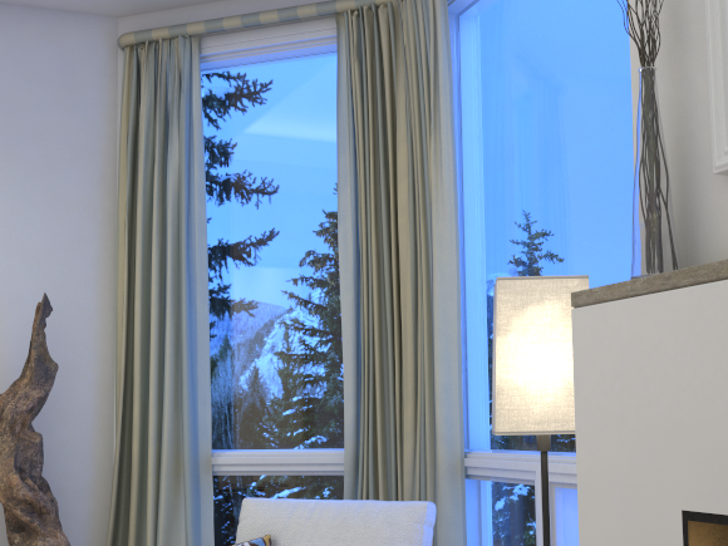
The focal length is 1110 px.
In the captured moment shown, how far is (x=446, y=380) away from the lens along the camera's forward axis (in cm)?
344

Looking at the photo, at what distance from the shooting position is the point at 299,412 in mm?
4005

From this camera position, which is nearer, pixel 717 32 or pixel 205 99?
pixel 717 32

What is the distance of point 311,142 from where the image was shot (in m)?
4.11

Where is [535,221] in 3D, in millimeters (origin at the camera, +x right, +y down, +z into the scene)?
(495, -149, 3190)

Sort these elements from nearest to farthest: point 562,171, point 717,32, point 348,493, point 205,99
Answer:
1. point 717,32
2. point 562,171
3. point 348,493
4. point 205,99

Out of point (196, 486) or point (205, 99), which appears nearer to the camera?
point (196, 486)

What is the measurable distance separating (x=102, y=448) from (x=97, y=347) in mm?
380

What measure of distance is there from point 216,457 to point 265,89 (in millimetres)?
1374

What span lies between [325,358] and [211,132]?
99 cm

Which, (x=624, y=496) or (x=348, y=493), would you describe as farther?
(x=348, y=493)

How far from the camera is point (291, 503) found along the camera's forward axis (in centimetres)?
311

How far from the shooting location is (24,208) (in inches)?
166

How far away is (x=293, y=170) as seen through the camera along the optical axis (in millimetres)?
4127

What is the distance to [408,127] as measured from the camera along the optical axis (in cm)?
376

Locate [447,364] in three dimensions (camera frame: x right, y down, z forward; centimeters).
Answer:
(26, 29, 344)

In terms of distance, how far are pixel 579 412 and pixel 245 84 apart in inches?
106

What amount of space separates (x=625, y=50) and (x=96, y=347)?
2.36 metres

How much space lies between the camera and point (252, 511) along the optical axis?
125 inches

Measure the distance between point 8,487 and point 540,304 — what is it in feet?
7.52

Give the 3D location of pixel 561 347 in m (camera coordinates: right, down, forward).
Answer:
(0.40, 0.15, 2.21)

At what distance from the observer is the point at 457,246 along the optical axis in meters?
3.48

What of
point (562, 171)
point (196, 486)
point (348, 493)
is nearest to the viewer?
point (562, 171)
